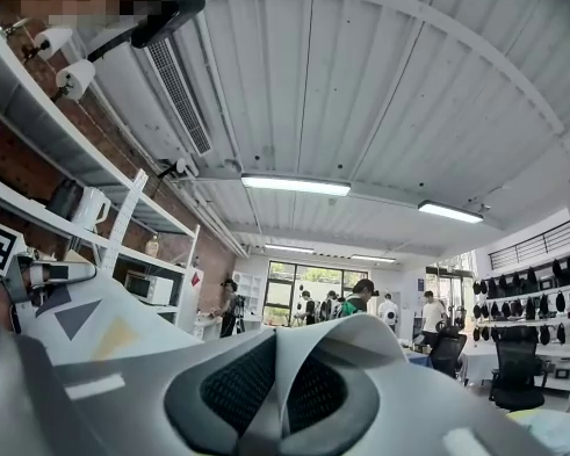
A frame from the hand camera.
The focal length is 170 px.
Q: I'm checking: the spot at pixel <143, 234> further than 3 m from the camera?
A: No
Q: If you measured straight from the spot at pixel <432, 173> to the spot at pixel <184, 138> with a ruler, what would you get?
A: 2.86 m
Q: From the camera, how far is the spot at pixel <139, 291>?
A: 1.29 m
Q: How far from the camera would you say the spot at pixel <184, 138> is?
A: 1.58 m
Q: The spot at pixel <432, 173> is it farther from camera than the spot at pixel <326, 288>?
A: No
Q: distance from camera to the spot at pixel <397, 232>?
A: 3.41 m
